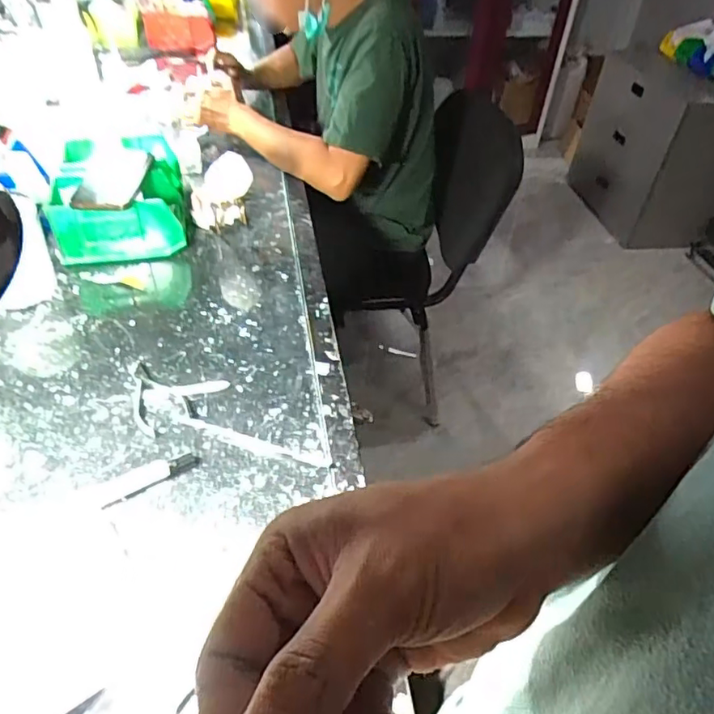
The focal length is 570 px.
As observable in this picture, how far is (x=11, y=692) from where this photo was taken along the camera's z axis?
0.415 meters

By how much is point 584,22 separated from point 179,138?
204.3cm

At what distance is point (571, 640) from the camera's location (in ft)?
0.692

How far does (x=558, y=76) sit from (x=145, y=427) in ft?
7.958

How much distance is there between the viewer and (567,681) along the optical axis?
213mm

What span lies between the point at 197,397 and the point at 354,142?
54.8cm

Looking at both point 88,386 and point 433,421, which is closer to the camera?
point 88,386

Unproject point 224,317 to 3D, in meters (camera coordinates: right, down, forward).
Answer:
(-0.166, -0.049, 0.717)

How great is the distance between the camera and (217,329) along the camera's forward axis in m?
0.704

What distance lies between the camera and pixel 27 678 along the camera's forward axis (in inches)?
16.61

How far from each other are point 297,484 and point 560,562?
36.8 cm

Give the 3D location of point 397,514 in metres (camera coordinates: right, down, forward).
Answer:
(0.013, 0.050, 0.181)

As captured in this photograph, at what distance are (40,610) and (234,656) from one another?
37.4 cm

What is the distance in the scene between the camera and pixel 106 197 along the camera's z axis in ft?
4.094

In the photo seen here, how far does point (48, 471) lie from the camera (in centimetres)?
55.0

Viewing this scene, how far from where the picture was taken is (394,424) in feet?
5.178

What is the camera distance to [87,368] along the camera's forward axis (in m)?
0.647

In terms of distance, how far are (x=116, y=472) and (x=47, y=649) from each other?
0.163 meters

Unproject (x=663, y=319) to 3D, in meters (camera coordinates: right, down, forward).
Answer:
(0.975, -0.120, 1.820)

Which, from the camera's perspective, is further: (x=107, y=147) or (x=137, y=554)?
(x=107, y=147)

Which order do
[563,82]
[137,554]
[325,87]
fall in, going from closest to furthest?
[137,554] < [325,87] < [563,82]

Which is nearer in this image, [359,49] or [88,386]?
[88,386]

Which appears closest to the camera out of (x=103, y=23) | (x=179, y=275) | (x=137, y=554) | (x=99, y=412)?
(x=137, y=554)
